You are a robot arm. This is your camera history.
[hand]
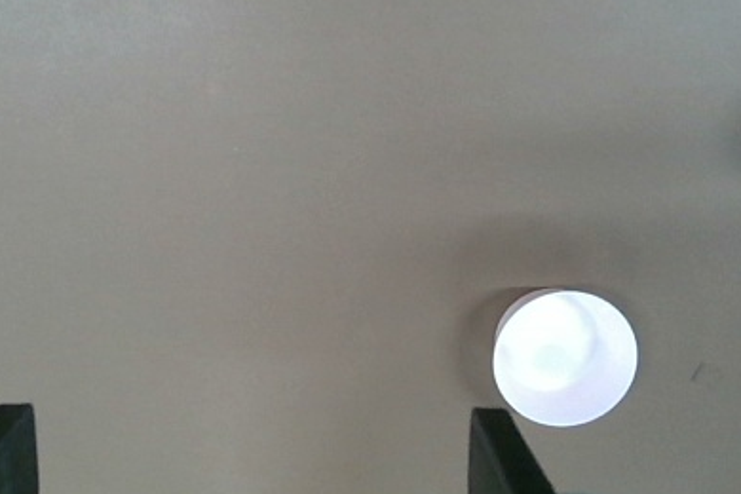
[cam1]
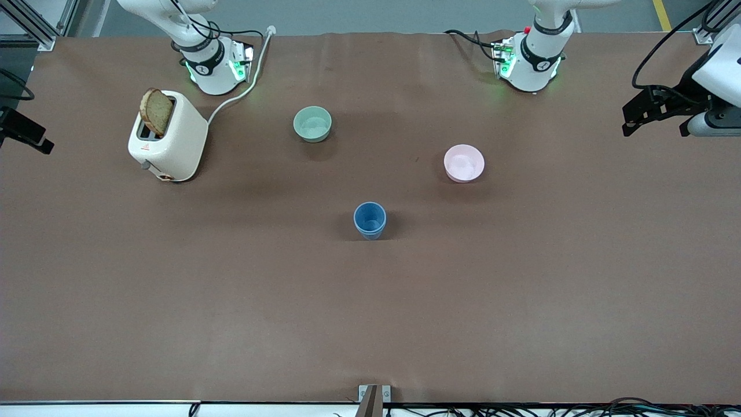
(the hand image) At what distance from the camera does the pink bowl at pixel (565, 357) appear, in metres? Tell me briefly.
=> The distance between the lens and the pink bowl at pixel (565, 357) is 0.650m.
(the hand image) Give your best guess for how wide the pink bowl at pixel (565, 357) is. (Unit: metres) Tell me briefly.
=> In reality, the pink bowl at pixel (565, 357) is 0.125m wide.
